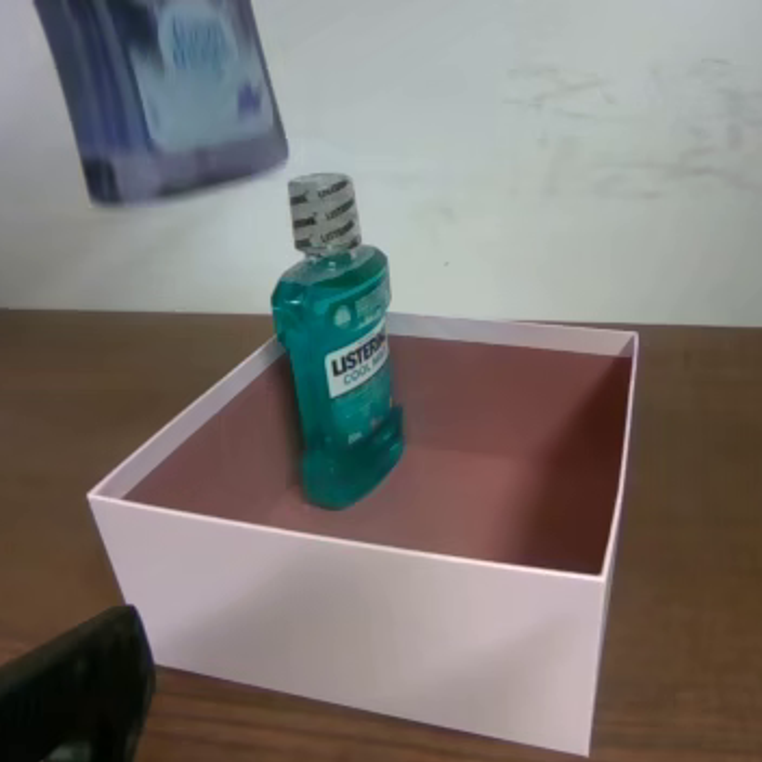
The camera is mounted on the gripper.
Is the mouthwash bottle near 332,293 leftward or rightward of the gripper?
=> left
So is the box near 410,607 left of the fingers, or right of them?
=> left
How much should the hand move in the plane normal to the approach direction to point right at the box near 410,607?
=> left: 2.7 centimetres; down: 9.7 centimetres
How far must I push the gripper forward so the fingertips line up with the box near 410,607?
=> roughly 11.6 centimetres
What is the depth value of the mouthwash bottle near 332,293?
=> roughly 33.8 centimetres
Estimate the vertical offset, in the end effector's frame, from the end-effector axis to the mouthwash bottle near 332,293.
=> down: 2.8 centimetres
